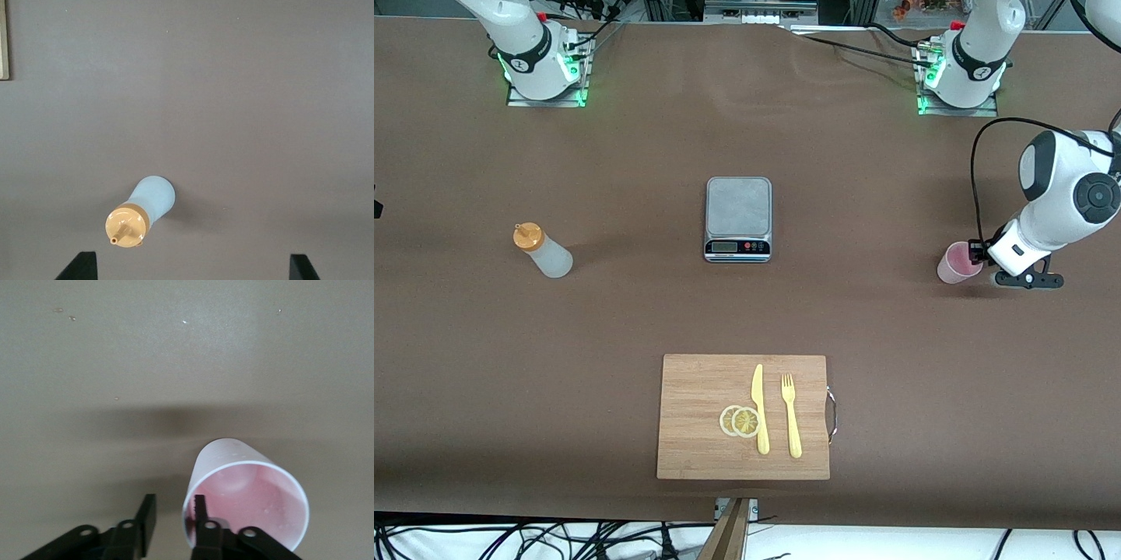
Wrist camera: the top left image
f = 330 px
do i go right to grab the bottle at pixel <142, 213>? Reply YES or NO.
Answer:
NO.
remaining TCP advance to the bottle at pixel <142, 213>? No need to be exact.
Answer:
10 in.
